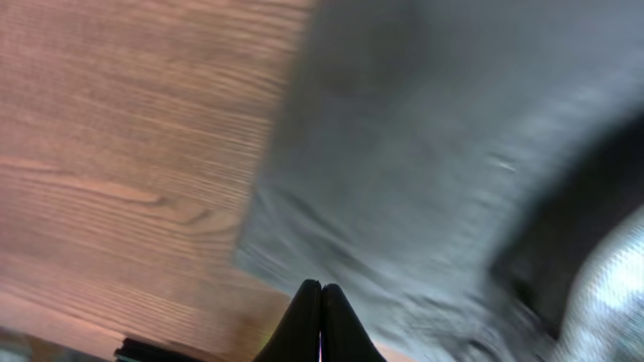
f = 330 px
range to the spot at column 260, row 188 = 9 in
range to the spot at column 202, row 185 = 10 in
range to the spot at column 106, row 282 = 13 in
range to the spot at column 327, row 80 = 8 in
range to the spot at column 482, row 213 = 8 in
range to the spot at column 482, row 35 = 7 in
